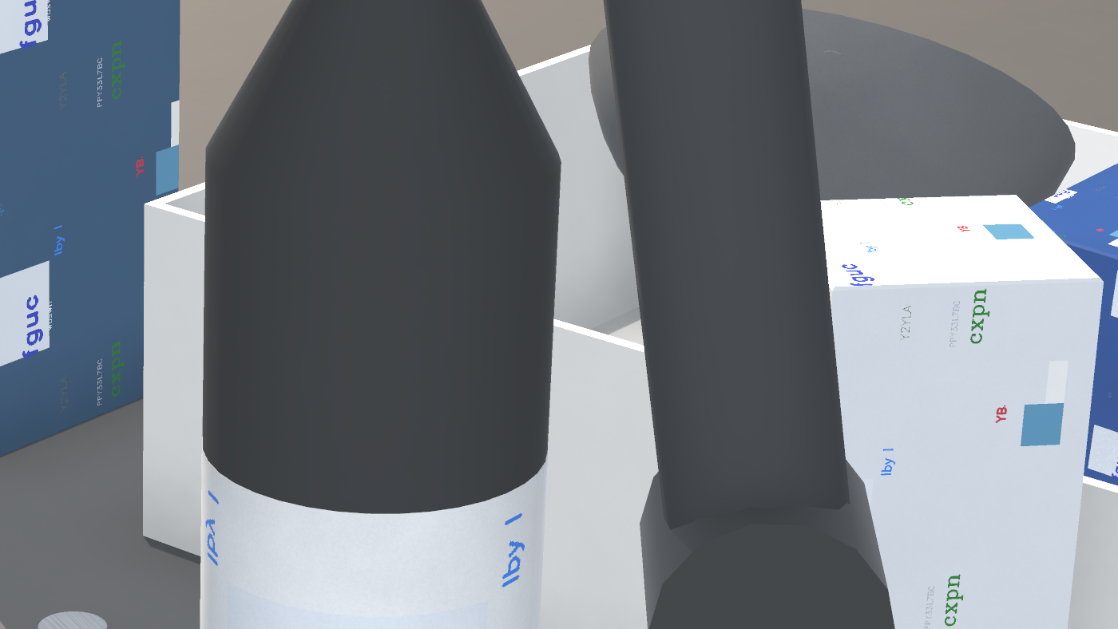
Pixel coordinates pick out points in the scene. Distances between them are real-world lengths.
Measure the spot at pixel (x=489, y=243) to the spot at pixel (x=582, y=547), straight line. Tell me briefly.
Roughly 272mm in a straight line.
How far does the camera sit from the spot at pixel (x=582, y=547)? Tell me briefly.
Depth: 1123mm.
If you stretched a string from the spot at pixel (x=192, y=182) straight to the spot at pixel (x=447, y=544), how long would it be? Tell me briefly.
722mm or so.
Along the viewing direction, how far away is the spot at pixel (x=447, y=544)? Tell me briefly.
Depth: 890mm.
